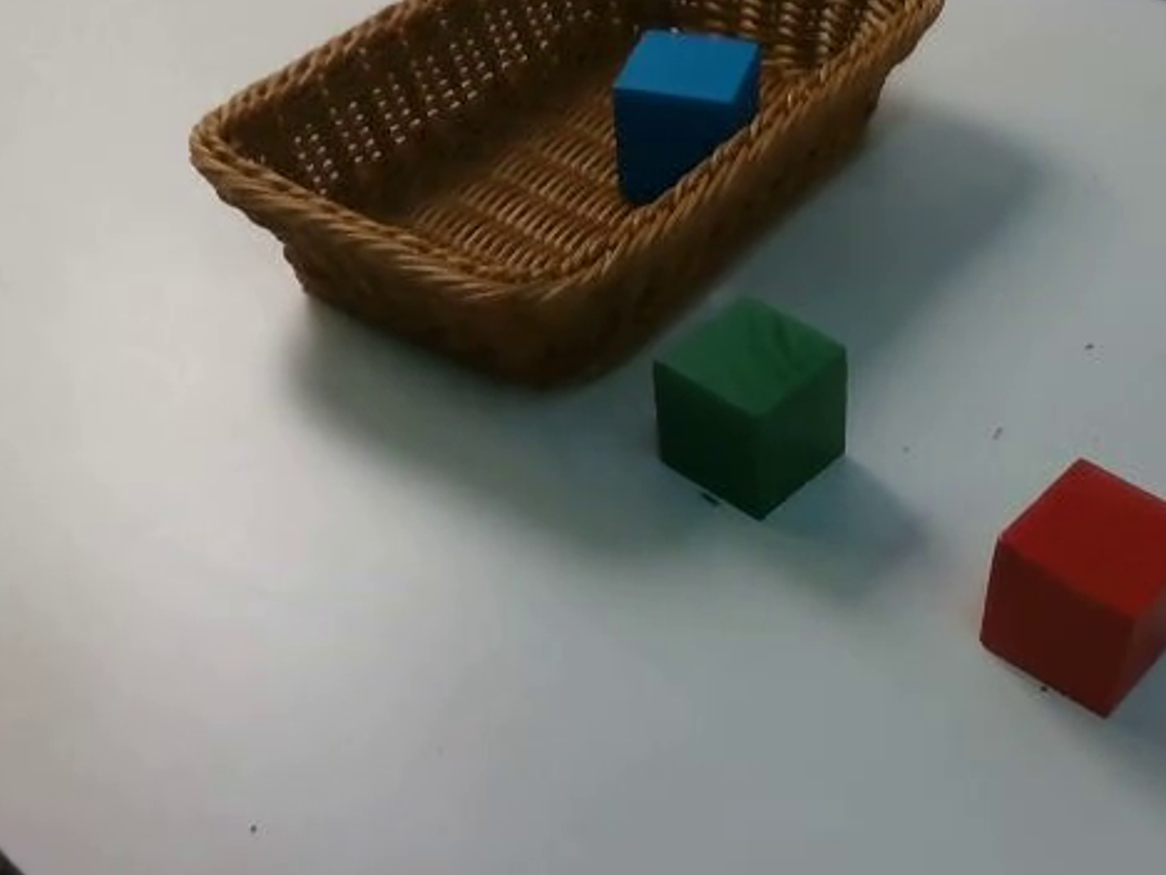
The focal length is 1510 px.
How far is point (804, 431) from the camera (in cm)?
53.3
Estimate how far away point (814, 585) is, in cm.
52.5
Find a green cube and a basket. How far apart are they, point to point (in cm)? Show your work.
Green cube: pixel (752, 389), depth ≈ 51.5 cm
Basket: pixel (423, 162), depth ≈ 67.8 cm
Gap in the image plane ≈ 18.9 cm
Depth gap = 67.8 - 51.5 = 16.3 cm
Straight-line distance = √(gap in the image plane² + depth gap²) = √(18.9² + 16.3²) = 25.0 cm
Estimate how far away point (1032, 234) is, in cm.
65.6
